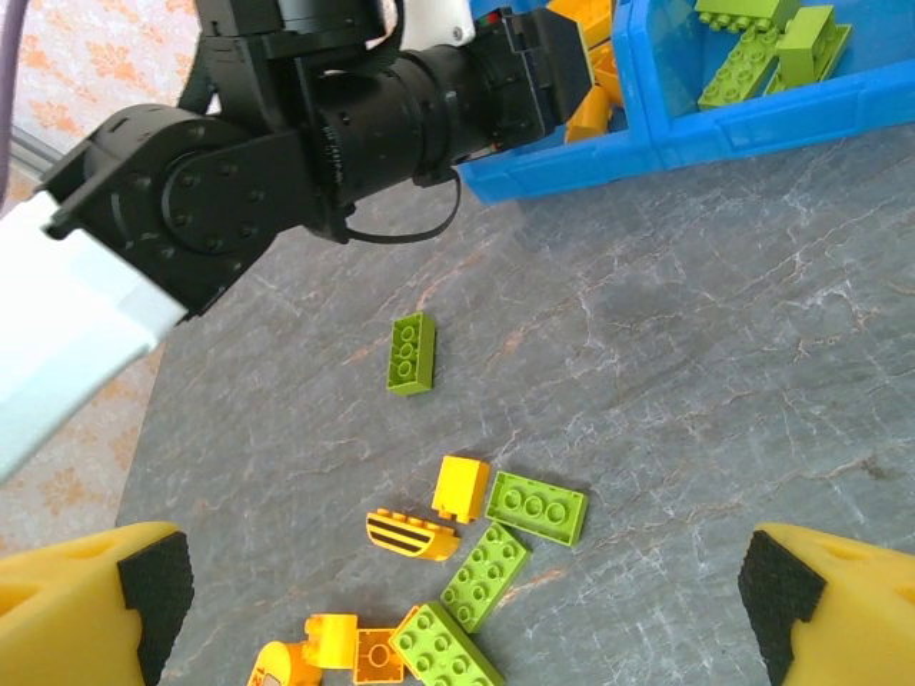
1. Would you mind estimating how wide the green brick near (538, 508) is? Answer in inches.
1.2 in.
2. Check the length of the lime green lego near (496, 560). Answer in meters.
0.063 m.
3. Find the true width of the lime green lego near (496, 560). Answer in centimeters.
3.2 cm.
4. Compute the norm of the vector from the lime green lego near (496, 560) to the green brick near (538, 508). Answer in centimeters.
4.3 cm.
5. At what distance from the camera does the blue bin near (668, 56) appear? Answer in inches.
14.0 in.
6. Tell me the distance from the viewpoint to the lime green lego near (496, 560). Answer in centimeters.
35.6 cm.
